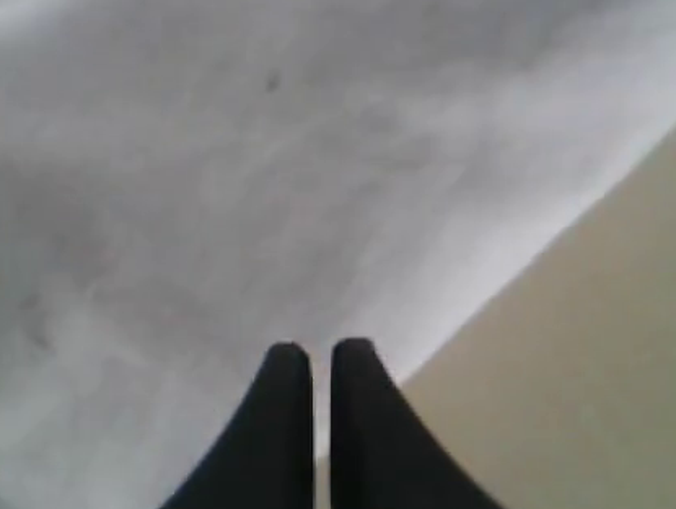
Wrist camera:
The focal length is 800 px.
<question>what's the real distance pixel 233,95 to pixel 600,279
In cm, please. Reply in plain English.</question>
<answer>Between pixel 233,95 and pixel 600,279, the distance is 8.9 cm.</answer>
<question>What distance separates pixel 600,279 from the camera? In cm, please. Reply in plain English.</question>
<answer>The z-distance from the camera to pixel 600,279 is 16.6 cm.</answer>
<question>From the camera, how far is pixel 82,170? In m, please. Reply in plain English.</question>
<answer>The estimated depth of pixel 82,170 from the camera is 0.200 m.</answer>
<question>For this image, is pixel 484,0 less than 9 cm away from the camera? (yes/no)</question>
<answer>no</answer>
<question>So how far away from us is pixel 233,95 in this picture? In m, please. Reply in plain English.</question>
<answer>Along the camera's viewing axis, pixel 233,95 is 0.182 m out.</answer>
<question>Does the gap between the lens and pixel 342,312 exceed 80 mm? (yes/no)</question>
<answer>yes</answer>
